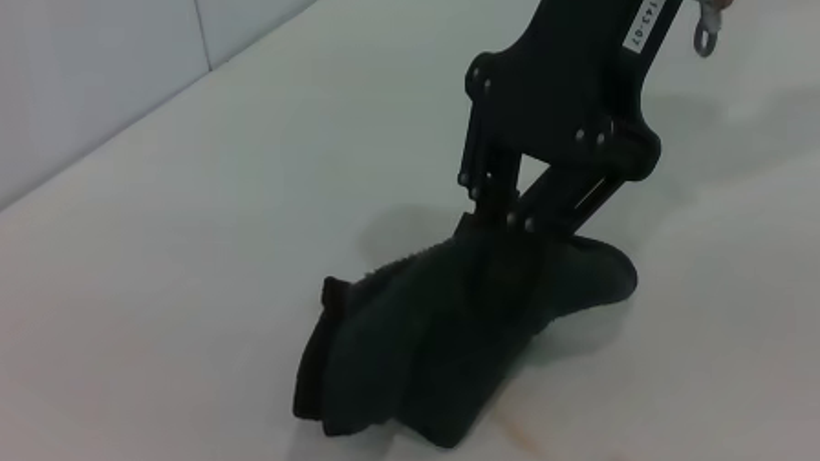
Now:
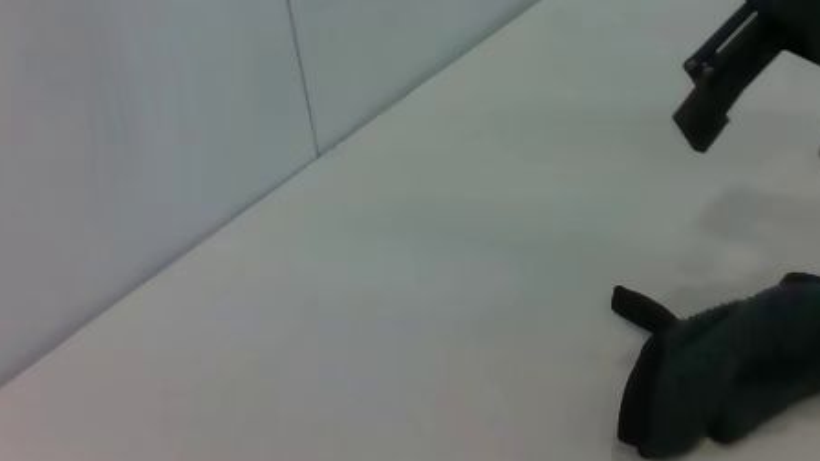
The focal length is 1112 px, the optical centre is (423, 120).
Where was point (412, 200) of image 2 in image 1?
[307, 117]
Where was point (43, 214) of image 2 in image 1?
out of view
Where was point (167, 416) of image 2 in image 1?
[39, 339]
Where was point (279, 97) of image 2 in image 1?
[166, 8]
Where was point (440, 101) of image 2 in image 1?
[339, 16]
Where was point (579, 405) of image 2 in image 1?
hidden
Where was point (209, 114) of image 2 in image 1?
[89, 24]
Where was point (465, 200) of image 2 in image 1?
[362, 117]
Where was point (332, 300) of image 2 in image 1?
[219, 220]
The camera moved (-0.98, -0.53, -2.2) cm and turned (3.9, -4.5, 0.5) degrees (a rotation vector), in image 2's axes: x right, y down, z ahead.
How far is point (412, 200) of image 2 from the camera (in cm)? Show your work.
In image 1: (307, 117)
Lens distortion: small
Corrected for the turn = (307, 117) rotated by (-3.9, 4.5, -0.5) degrees = (395, 193)
Shift in x = 395 - 412 = -17 px
Pixels from centre = 395 - 423 = -28 px
Depth = (focal length × move right - pixels from centre × move ahead) / shift = (1112 × (-0.98) - (-28) × (-2.2)) / (-17) = (-1089.76 - 61.6) / (-17) = -1151.36 / (-17) = 67.7 cm
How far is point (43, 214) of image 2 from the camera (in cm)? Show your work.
In image 1: out of view, so can't triangulate
Depth ≈ 56.3 cm
